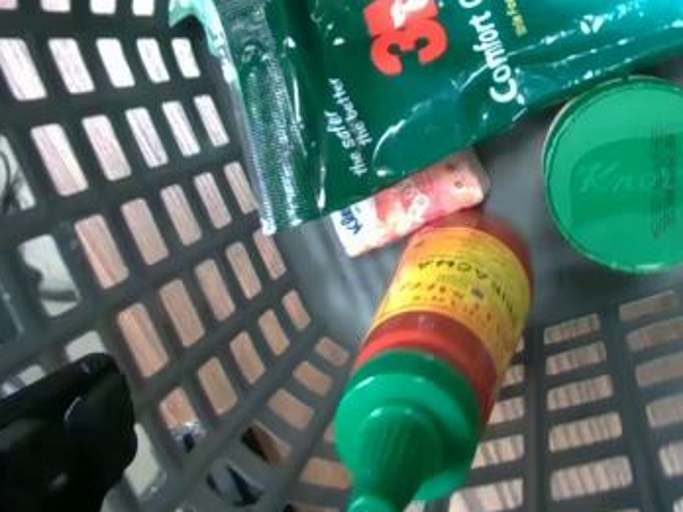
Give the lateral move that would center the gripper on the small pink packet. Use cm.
Left by 1.4 cm.
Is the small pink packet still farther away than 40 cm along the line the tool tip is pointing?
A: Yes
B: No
B: No
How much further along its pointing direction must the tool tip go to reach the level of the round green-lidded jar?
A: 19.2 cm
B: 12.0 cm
B: 12.0 cm
